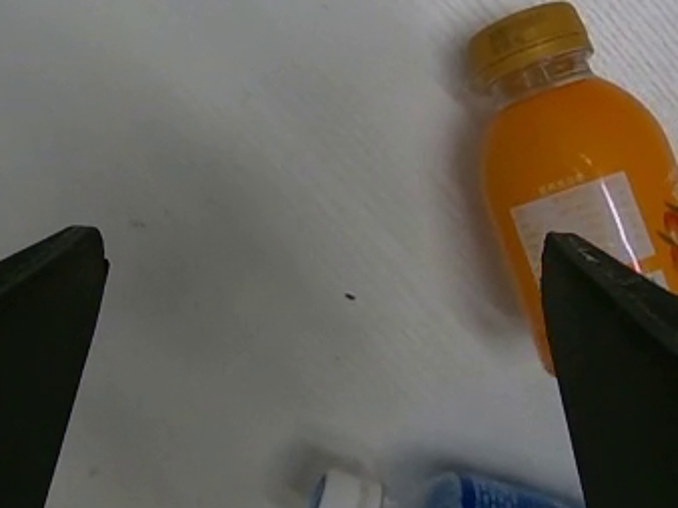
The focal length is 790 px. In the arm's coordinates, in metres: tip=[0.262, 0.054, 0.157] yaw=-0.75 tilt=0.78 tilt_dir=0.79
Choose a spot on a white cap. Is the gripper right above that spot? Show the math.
White cap: pixel (346, 504)
Going straight down, the gripper lands at: (324, 164)
Gap right in the image ≈ 0.007 m
Gap up in the image ≈ -0.118 m
Image right, in the arm's axes = (cos(yaw), sin(yaw)) = (cos(-0.75), sin(-0.75)) = (0.732, -0.682)
Image up, in the arm's axes = (-sin(yaw), cos(yaw)) = (0.682, 0.732)
Move = gap right * image right + gap up * image up = 0.007 * (0.732, -0.682) + (-0.118) * (0.682, 0.732) = (-0.075, -0.091) m
New position = tip + move = (0.262, 0.054) + (-0.075, -0.091) = (0.187, -0.037) m
Length of the move = sqrt((-0.075)^2 + (-0.091)^2) = 0.118 m
Lined up (within 0.02 m)? 0.118 >= 0.02, so no
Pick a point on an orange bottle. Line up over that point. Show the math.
Orange bottle: pixel (576, 161)
Going straight down, the gripper lands at: (324, 164)
Gap right in the image ≈ 0.077 m
Gap up in the image ≈ 0.007 m
Image right, in the arm's axes = (cos(yaw), sin(yaw)) = (cos(-0.75), sin(-0.75)) = (0.732, -0.682)
Image up, in the arm's axes = (-sin(yaw), cos(yaw)) = (0.682, 0.732)
Move = gap right * image right + gap up * image up = 0.077 * (0.732, -0.682) + 0.007 * (0.682, 0.732) = (0.061, -0.047) m
New position = tip + move = (0.262, 0.054) + (0.061, -0.047) = (0.323, 0.007) m
Length of the move = sqrt(0.061^2 + (-0.047)^2) = 0.077 m
Lined up before moving (within 0.02 m)? 0.077 >= 0.02, so no
